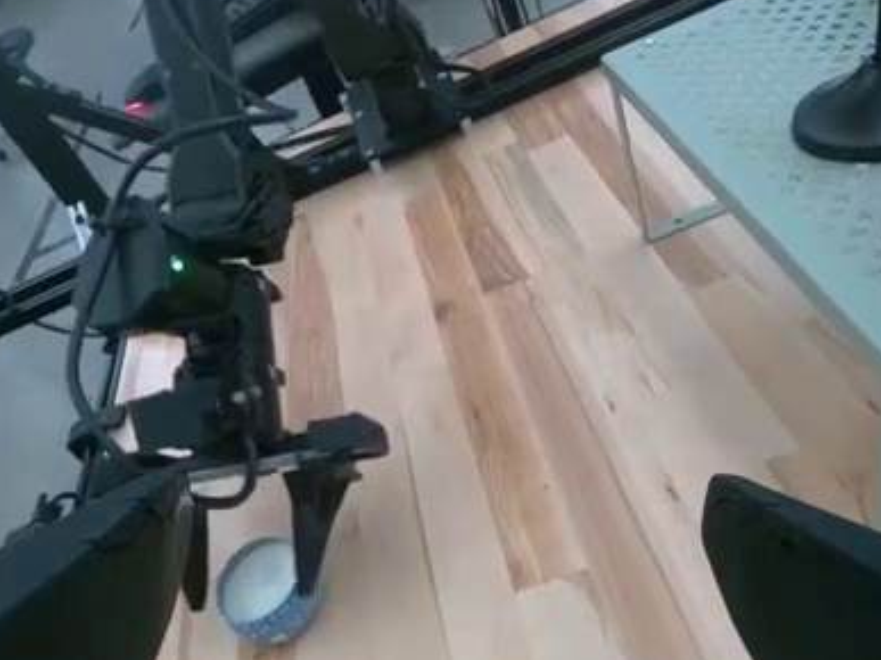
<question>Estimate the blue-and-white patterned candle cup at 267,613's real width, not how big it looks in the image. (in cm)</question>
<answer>4.8 centimetres.</answer>
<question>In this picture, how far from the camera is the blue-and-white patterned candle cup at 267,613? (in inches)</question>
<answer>17.0 inches.</answer>
